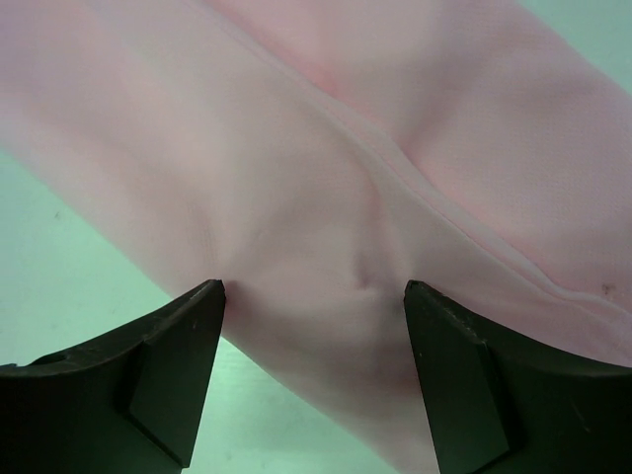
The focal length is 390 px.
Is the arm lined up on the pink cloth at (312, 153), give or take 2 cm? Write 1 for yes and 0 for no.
0

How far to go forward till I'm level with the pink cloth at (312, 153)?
3.4 cm

